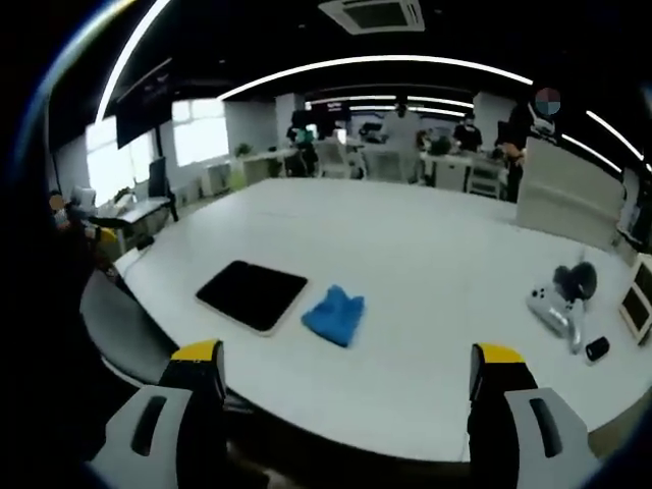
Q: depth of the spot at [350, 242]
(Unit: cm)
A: 58.1 centimeters
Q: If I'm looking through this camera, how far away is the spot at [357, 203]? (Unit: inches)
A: 34.1 inches
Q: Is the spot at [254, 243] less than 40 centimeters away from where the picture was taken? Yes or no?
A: no
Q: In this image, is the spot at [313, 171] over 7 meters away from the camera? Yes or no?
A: no
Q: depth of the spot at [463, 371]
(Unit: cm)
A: 23.9 centimeters
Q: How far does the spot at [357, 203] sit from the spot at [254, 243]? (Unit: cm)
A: 45.4 centimeters
